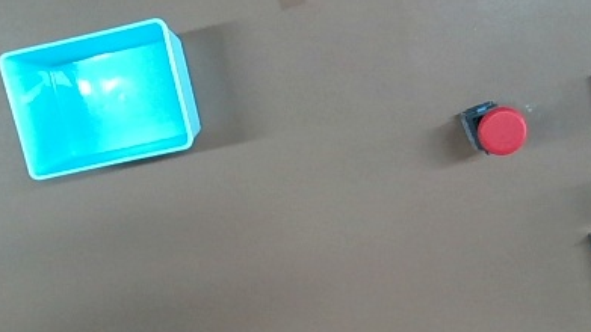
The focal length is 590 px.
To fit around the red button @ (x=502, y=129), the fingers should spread 3.8 cm.
